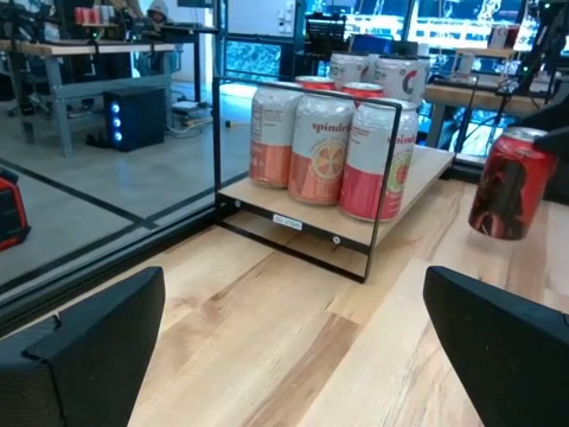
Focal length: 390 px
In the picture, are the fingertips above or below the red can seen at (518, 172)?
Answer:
In the picture, the fingertips are below the red can seen at (518, 172).
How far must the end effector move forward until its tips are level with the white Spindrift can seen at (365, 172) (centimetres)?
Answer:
That'd be 27.2 cm.
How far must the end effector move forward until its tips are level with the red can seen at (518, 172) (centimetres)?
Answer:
That'd be 27.6 cm.
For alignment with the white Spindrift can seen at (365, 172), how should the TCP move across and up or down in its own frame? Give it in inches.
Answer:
You'd move 3.6 in right and 1.3 in down.
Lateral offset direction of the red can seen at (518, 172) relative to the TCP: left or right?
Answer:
Hmm, right.
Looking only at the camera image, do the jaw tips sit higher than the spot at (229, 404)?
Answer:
Yes.
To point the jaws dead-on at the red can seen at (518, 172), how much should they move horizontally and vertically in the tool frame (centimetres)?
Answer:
It's 24.7 cm right and 3.4 cm down in the gripper's frame.
